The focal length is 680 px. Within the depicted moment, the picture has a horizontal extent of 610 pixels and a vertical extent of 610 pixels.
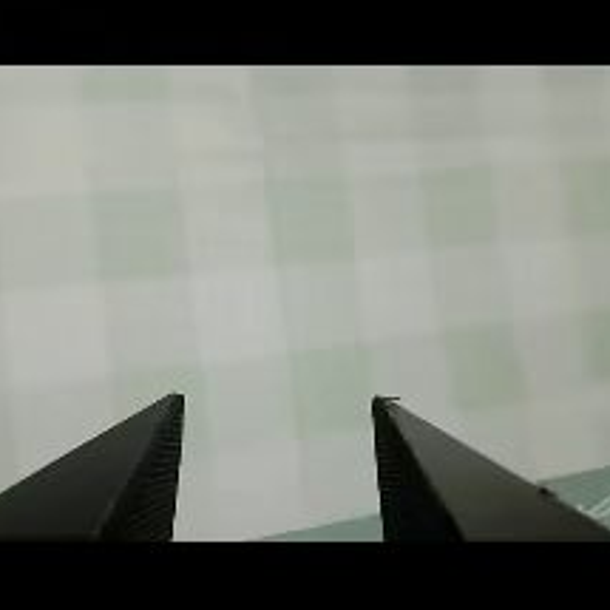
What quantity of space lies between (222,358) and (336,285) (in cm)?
6.4

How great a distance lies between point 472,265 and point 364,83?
104 millimetres

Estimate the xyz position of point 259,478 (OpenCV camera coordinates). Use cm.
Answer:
(-2.0, 7.8, 30.4)

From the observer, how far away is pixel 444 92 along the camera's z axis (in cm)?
34.8

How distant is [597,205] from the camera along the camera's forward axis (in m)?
0.369

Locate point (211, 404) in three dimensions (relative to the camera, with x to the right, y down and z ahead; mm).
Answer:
(-41, 44, 301)

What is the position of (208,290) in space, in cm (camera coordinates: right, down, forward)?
(-4.3, -0.6, 30.6)

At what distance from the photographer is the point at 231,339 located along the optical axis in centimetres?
30.7

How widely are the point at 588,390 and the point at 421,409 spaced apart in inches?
3.77

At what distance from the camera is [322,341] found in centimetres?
31.8

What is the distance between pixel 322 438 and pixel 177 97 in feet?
0.555

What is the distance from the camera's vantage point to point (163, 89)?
308mm

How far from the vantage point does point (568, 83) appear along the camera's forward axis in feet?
1.211

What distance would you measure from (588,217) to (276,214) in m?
0.171

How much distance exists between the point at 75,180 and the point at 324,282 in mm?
121

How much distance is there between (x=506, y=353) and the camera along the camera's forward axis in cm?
34.5

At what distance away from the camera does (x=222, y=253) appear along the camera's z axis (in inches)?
12.18

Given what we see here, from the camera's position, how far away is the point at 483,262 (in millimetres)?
347
